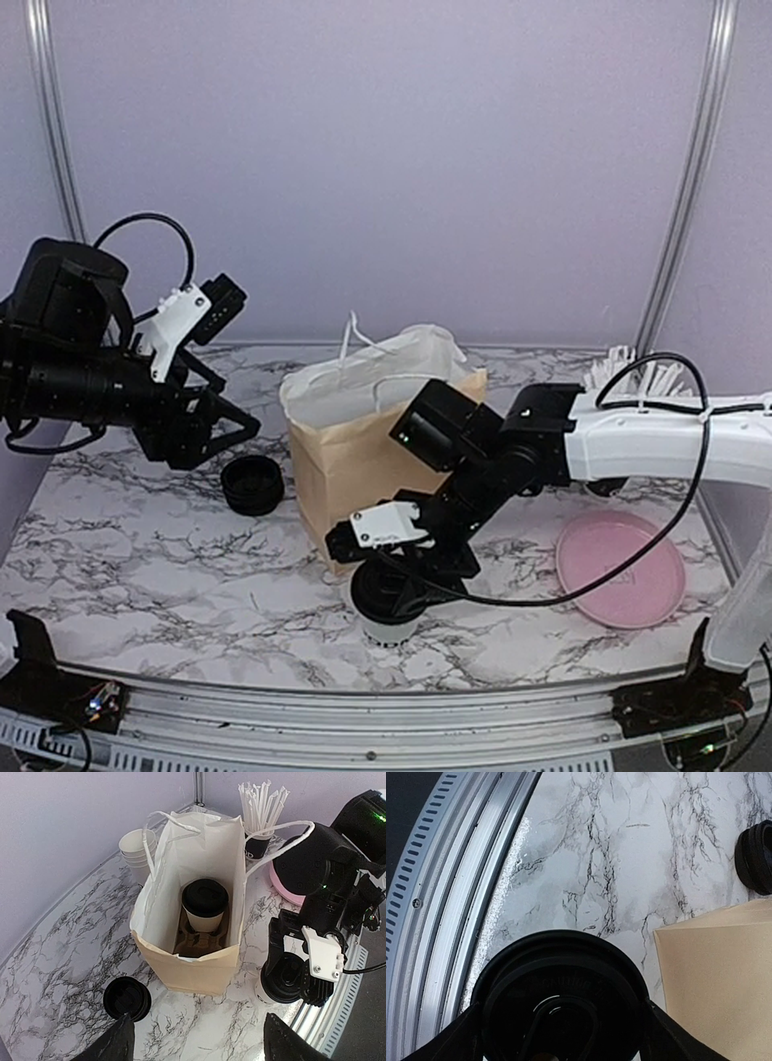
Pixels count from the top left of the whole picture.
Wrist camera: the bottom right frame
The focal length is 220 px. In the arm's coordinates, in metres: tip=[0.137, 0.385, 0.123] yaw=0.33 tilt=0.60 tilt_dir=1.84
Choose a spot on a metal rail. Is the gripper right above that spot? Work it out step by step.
Metal rail: at (455, 913)
Where the gripper would land: (561, 1017)
Offset right in the picture ≈ -0.103 m
Offset up in the picture ≈ 0.061 m
Picture right, in the arm's axes = (cos(yaw), sin(yaw)) = (cos(0.33), sin(0.33)) = (0.946, 0.324)
Picture up, in the arm's axes = (-sin(yaw), cos(yaw)) = (-0.324, 0.946)
Move = offset right · picture right + offset up · picture up = -0.103 · (0.946, 0.324) + 0.061 · (-0.324, 0.946) = (-0.117, 0.024) m
Target = tip + move = (0.137, 0.385) + (-0.117, 0.024) = (0.020, 0.409) m
Distance to move = √((-0.117)² + 0.024²) = 0.119 m
Lined up (within 0.02 m)? 0.119 ≥ 0.02, so no
